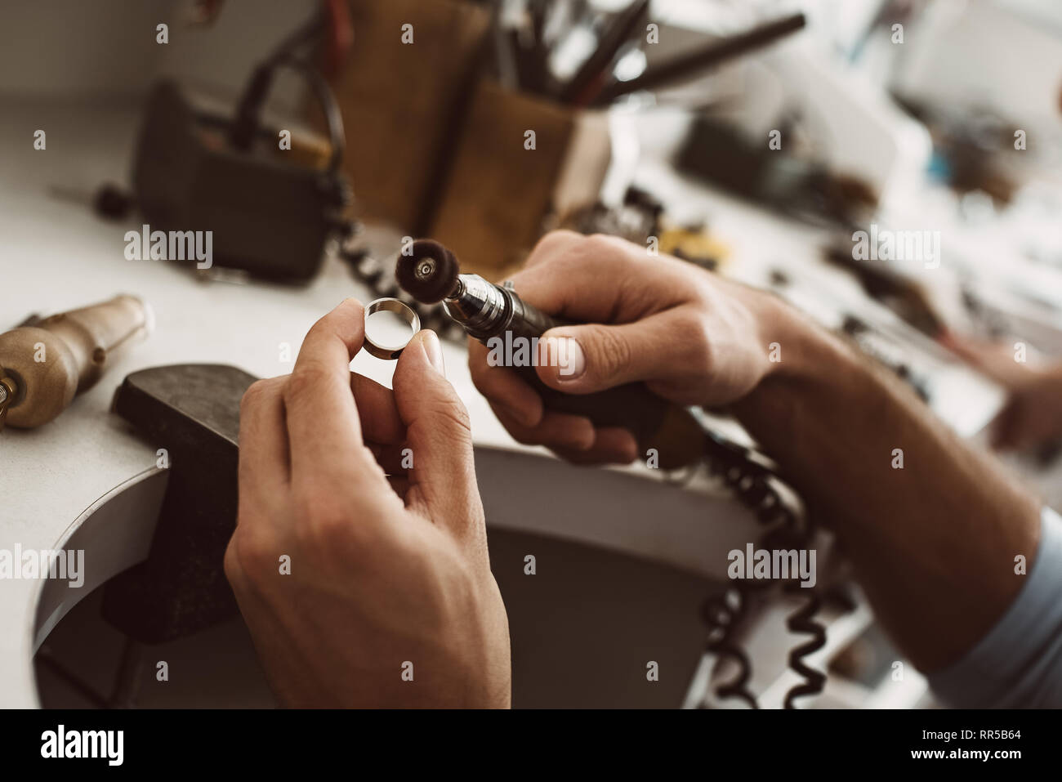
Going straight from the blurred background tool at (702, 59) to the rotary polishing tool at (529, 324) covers 36 cm.
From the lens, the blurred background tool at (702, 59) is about 80 cm away.
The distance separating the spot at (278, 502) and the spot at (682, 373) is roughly 23 cm.
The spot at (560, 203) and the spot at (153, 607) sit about 40 cm from each other.
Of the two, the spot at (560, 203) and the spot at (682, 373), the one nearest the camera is the spot at (682, 373).
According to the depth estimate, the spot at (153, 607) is 51 cm from the camera.
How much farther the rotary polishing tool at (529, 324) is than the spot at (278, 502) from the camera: 10 cm.
